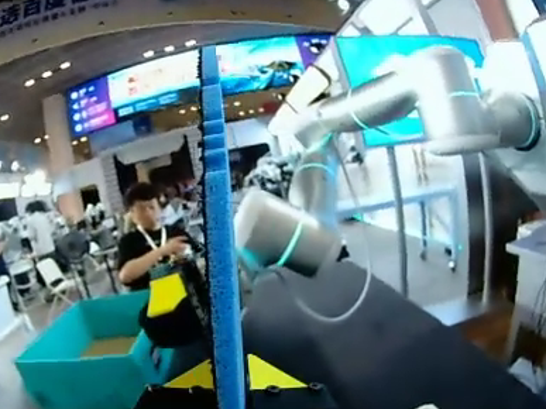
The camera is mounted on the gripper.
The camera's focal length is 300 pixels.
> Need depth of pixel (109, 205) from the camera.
about 5543 mm
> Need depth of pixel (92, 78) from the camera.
about 5538 mm
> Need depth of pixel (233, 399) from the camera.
about 64 mm
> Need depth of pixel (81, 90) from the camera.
about 5506 mm
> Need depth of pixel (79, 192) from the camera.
about 5390 mm
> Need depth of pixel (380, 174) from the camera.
about 4026 mm
